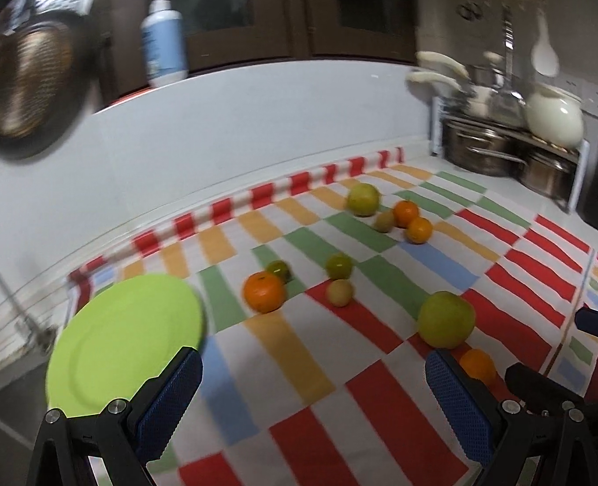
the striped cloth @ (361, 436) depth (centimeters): 14.8
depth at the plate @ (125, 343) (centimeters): 23.8
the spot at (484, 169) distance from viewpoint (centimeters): 52.4
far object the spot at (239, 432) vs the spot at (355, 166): spot at (355, 166)
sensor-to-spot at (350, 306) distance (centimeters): 25.5
